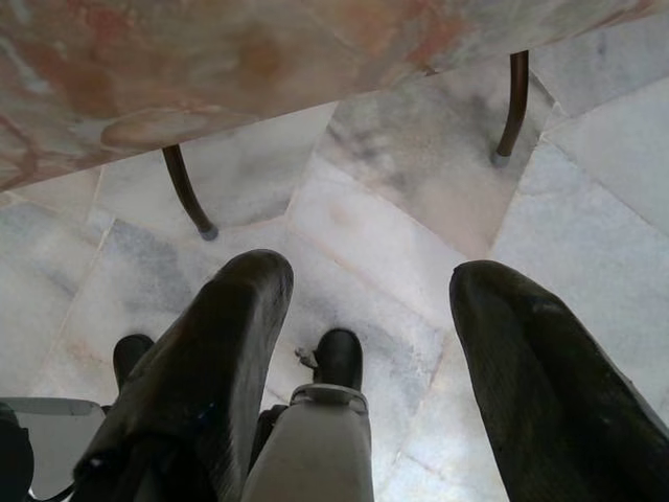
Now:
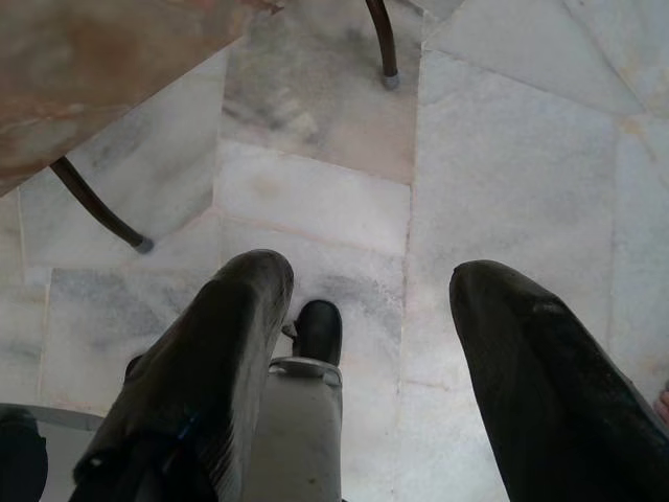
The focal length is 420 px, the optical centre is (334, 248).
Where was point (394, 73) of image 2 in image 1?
[508, 154]
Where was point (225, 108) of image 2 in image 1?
[330, 127]
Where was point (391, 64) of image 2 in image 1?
[509, 143]
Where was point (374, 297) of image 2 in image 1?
[405, 361]
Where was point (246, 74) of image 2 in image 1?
[361, 102]
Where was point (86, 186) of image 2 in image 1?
[181, 164]
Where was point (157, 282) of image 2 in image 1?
[206, 268]
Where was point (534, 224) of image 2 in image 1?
hidden
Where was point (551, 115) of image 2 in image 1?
[645, 249]
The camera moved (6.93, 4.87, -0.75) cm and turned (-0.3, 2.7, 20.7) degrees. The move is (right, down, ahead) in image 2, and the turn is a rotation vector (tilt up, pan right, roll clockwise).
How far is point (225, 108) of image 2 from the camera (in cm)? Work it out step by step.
In image 1: (330, 127)
Lens distortion: small
With the camera's turn undone = (330, 127) rotated by (0.3, -2.7, -20.7) degrees = (267, 137)
Shift in x = 267 − 225 = 42 px
Pixels from centre = 267 − 334 = -67 px
Depth = (focal length × move right − pixels from centre × move ahead) ÷ shift = (420 × 6.93 − (-67) × (-0.75)) ÷ 42 = (2910.6 − 50.25) ÷ 42 = 2860.35 ÷ 42 = 68.1 cm
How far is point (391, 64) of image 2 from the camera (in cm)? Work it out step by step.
In image 1: (509, 143)
Lens distortion: small
With the camera's turn undone = (509, 143) rotated by (0.3, -2.7, -20.7) degrees = (439, 92)
Shift in x = 439 − 391 = 48 px
Pixels from centre = 439 − 334 = 105 px
Depth = (focal length × move right − pixels from centre × move ahead) ÷ shift = (420 × 6.93 − 105 × (-0.75)) ÷ 48 = (2910.6 − (-78.75)) ÷ 48 = 2989.35 ÷ 48 = 62.3 cm
